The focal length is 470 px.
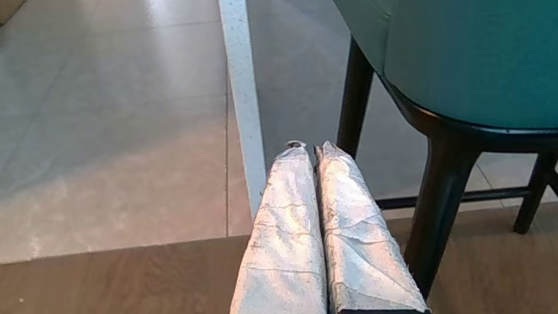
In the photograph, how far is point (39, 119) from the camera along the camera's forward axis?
4.643 feet

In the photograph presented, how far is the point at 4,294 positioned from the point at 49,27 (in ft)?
4.621

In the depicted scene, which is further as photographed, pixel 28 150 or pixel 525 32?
pixel 28 150

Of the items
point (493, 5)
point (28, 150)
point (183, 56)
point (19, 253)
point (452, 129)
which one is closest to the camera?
point (493, 5)

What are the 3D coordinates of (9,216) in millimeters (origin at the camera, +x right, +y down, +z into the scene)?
(-637, 141, 1086)

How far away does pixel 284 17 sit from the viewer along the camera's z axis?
1.883 meters

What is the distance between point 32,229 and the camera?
1.046 meters

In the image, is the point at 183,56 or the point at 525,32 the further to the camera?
the point at 183,56

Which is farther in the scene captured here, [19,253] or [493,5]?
[19,253]

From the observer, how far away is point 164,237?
0.999 metres

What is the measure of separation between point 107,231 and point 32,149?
447 millimetres

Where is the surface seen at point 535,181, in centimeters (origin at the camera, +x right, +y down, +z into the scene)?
(45.7, 4.4, 84.1)

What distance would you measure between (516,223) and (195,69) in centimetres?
109.0

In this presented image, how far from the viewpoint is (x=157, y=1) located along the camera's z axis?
2125mm

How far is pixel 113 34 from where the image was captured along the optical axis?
6.155 ft

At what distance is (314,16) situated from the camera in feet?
6.162

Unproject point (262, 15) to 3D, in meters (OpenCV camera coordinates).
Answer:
(-0.067, -0.562, 1.910)

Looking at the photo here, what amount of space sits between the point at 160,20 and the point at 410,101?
176.7 centimetres

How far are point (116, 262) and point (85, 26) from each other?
1.348 metres

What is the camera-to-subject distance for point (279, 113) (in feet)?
4.426

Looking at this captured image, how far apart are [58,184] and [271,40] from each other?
3.015 ft

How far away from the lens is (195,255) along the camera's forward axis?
0.957 meters

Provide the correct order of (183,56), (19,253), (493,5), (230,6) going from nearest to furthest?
(493,5) → (230,6) → (19,253) → (183,56)
